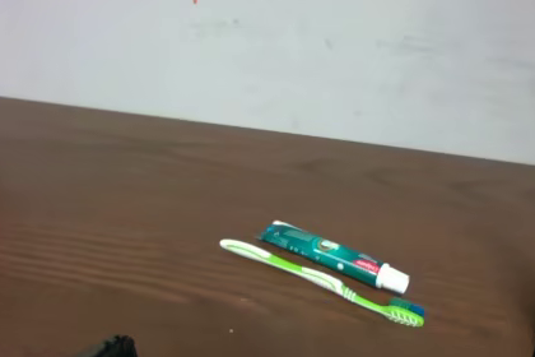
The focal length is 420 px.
For a narrow frame that holds only half the photo, right or left, which half should go in so the green toothpaste tube is included?
A: left
B: right
B

A hand reaching in from which edge of the photo is more likely to knock the green toothpaste tube, left or right?
A: right
B: left
A

